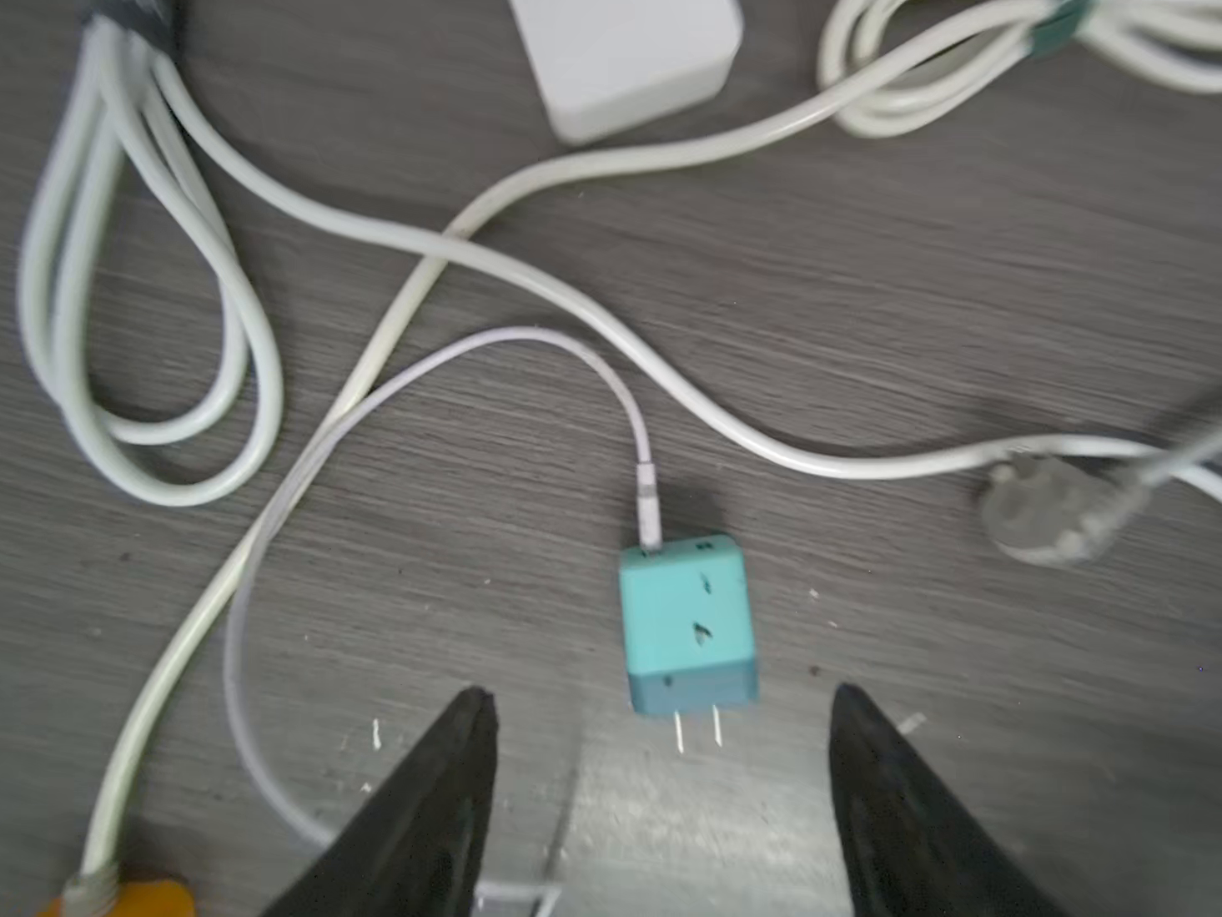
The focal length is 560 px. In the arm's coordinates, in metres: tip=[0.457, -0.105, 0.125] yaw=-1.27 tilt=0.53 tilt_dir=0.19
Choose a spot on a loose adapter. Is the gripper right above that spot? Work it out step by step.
Loose adapter: at (686, 617)
Spot straight below the gripper: (633, 599)
Error right in the picture: about 0.016 m
Error up in the picture: about -0.005 m
Picture right, in the arm's axes = (cos(yaw), sin(yaw)) = (cos(-1.27), sin(-1.27)) = (0.296, -0.955)
Picture up, in the arm's axes = (-sin(yaw), cos(yaw)) = (0.955, 0.296)
Move = error right * picture right + error up * picture up = 0.016 * (0.296, -0.955) + (-0.005) * (0.955, 0.296) = (0.000, -0.017) m
New position = tip + move = (0.457, -0.105) + (0.000, -0.017) = (0.457, -0.122) m
Distance to move = sqrt(0.000^2 + (-0.017)^2) = 0.017 m
Lined up (within 0.02 m)? 0.017 < 0.02, so yes
